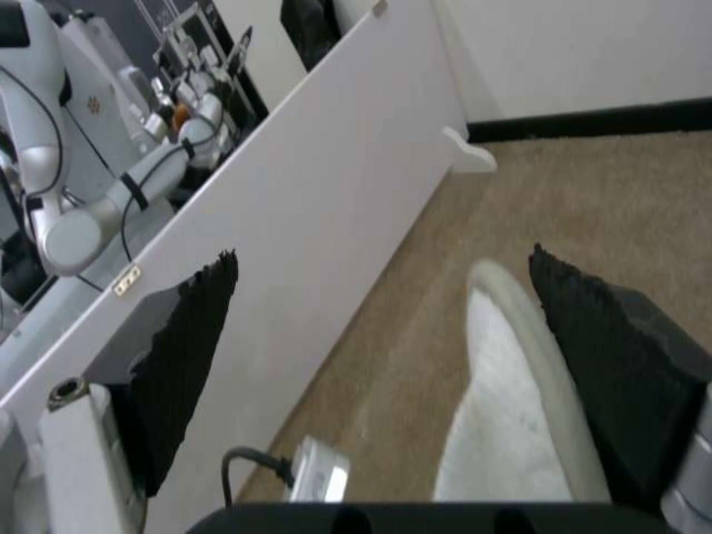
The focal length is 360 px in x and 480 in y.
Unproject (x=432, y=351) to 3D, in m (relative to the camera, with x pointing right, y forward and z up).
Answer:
(0.150, 0.722, -0.122)

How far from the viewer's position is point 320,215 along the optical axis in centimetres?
80.7

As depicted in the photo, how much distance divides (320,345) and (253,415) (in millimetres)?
183

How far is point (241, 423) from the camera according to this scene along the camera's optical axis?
2.385ft

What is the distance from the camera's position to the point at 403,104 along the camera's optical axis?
0.937m

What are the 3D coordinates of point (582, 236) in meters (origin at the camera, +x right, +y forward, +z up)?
(0.436, 0.693, 0.048)

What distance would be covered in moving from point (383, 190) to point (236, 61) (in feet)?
1.738

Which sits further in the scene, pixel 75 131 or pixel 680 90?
pixel 75 131

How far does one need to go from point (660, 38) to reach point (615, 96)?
11.5 centimetres

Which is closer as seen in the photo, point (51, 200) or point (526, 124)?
point (51, 200)

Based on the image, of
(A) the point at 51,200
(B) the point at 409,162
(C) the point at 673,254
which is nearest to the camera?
(C) the point at 673,254

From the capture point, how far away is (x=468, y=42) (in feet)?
3.129

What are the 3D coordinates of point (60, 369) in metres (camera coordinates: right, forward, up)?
(-0.452, 0.547, -0.114)

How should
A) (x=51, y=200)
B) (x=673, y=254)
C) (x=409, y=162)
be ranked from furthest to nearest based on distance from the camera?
(x=409, y=162), (x=51, y=200), (x=673, y=254)

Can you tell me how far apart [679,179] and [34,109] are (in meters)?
1.271

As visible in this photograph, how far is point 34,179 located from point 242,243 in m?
0.456

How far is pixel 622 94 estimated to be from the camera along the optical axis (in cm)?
77.1

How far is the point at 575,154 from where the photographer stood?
0.841 metres

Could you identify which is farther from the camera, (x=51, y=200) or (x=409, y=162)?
(x=409, y=162)

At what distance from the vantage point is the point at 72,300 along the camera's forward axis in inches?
36.00

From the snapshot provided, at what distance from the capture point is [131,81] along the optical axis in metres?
2.760

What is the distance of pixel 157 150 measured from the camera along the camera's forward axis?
88.6cm

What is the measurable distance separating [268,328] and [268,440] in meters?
0.182
